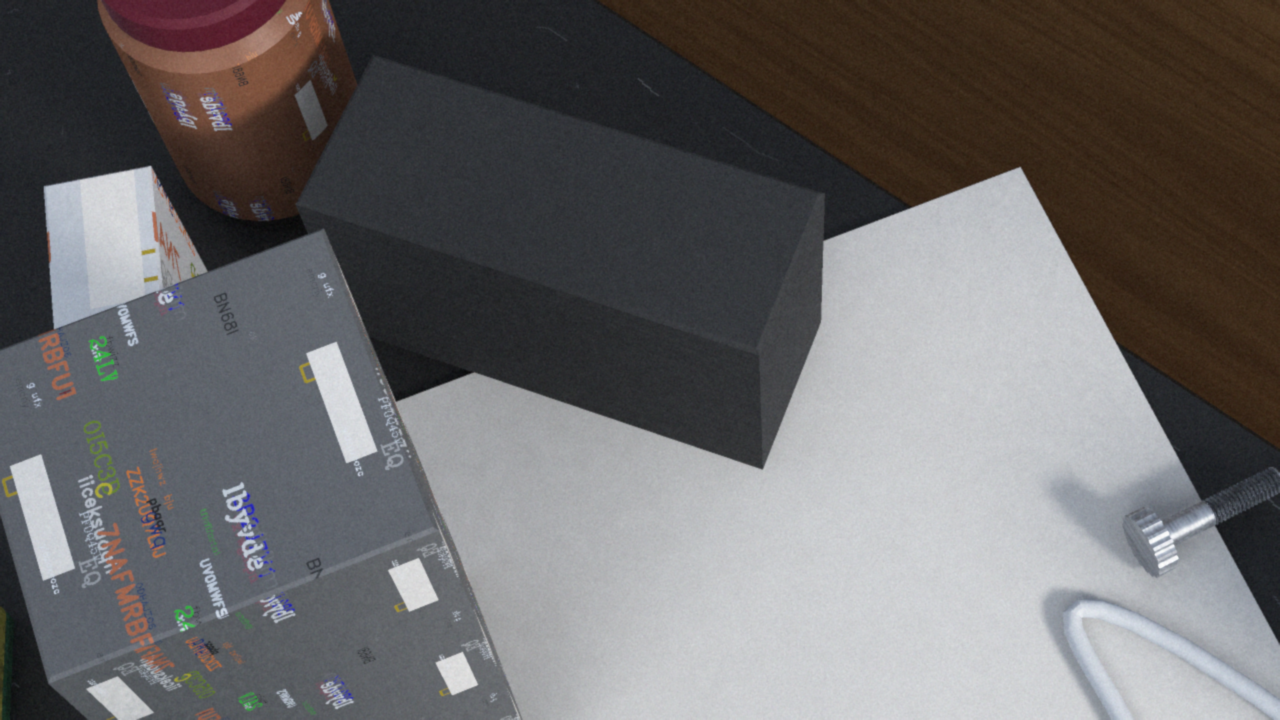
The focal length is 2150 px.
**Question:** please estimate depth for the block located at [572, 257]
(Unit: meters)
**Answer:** Approximately 0.569 meters.

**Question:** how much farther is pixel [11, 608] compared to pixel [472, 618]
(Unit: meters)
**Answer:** Approximately 0.175 meters.

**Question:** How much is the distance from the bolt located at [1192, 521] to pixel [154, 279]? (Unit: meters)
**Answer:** Approximately 0.294 meters.

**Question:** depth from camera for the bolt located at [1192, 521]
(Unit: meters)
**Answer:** Approximately 0.598 meters.

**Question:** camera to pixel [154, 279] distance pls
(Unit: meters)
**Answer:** Approximately 0.584 meters.

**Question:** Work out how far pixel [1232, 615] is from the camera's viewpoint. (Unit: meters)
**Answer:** Approximately 0.600 meters.

